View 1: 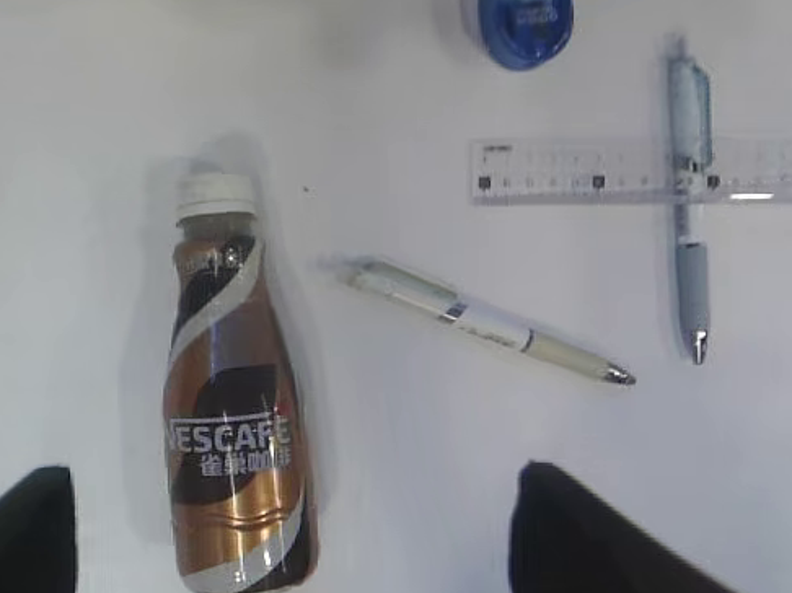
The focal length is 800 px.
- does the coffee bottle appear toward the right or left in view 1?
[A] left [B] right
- A
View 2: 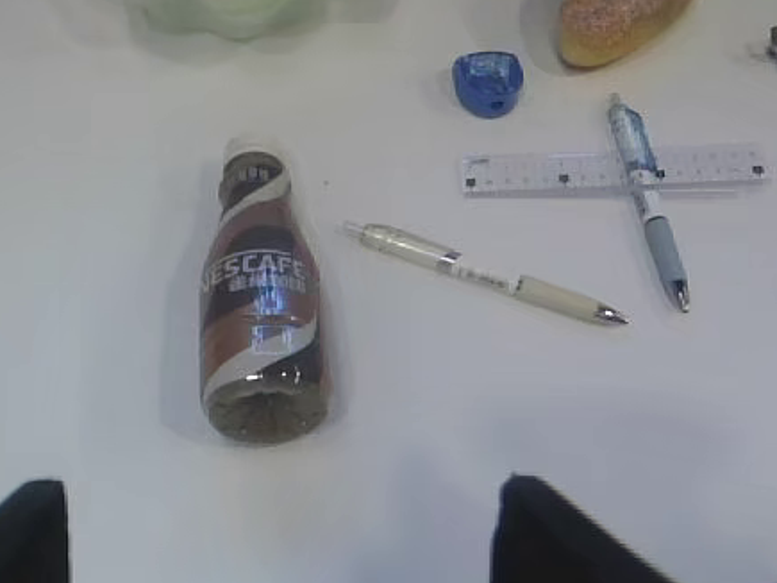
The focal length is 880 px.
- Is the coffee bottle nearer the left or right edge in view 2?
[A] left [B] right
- A
